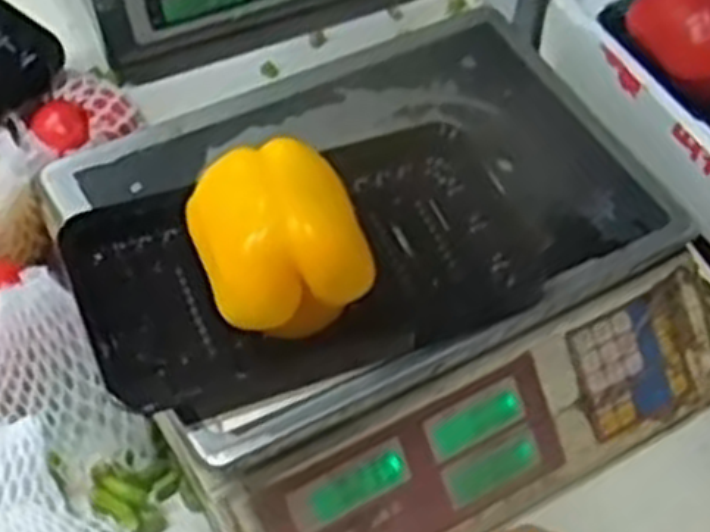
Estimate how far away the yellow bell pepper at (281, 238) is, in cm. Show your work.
Opposite edges: (243, 146), (315, 335)
Real size ≈ 10.8 cm
Size in pixels = √((315 − 243)² + (335 − 146)²) = 202 px
Focal length ≈ 1110 px
Distance from the camera = focal length × real size / size in pixels = 1110 × 10.8 / 202 = 59.3 cm
